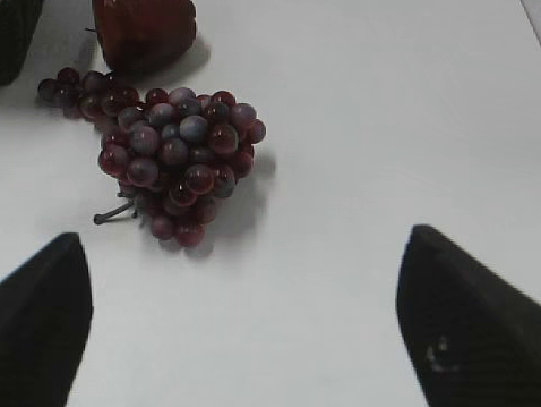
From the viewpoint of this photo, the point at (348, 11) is 53.3 cm away.
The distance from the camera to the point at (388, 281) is 37.6 cm.
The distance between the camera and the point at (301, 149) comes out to 43.6 cm.
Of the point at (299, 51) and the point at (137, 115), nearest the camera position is the point at (137, 115).
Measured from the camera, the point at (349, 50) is 50.1 cm away.
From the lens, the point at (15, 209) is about 40.5 cm away.
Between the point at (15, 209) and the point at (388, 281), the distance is 27.1 cm.
